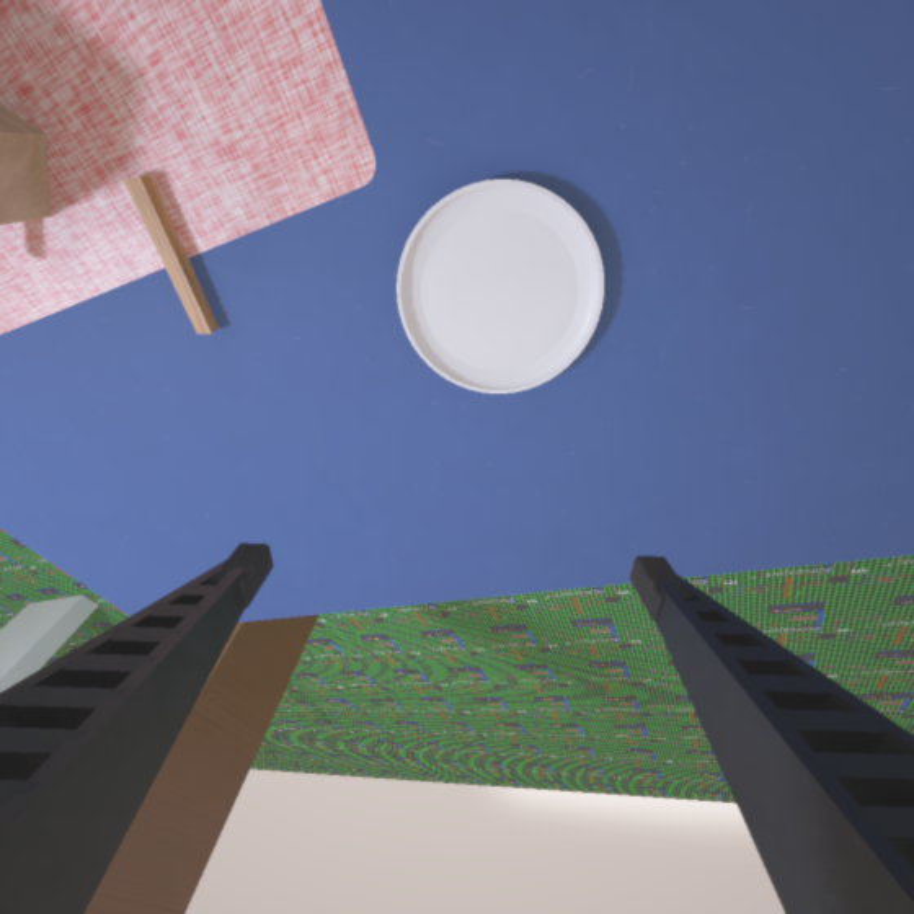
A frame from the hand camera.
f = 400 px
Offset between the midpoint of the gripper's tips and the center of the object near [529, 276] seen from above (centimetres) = 1.6
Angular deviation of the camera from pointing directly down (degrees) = 39
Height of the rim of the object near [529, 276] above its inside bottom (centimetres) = 0.9
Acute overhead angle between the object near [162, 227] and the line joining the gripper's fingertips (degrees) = 84
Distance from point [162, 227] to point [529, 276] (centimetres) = 31.0
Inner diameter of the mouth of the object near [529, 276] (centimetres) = 16.4
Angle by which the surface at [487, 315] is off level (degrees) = 0
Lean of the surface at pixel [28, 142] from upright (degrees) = 0
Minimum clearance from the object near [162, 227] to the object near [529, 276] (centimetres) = 19.3
